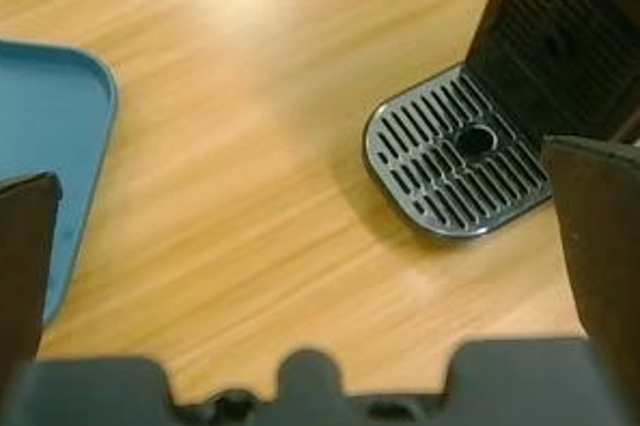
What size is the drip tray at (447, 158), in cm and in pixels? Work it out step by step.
Physical span ≈ 8.1 cm
Edge pixels: (413, 89), (494, 228)
Span in pixels = sqrt((494 - 413)^2 + (228 - 89)^2) = 161 px
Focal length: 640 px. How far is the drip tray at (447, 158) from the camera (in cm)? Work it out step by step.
Depth = focal length * physical span / span in pixels = 640 * 8.1 / 161 = 32.2 cm
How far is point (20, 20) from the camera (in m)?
0.369
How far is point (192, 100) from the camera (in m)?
0.348
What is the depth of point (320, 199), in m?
0.324
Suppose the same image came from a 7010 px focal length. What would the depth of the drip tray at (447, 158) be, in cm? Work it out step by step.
Depth = focal length * physical span / span in pixels = 7010 * 8.1 / 161 = 352.7 cm
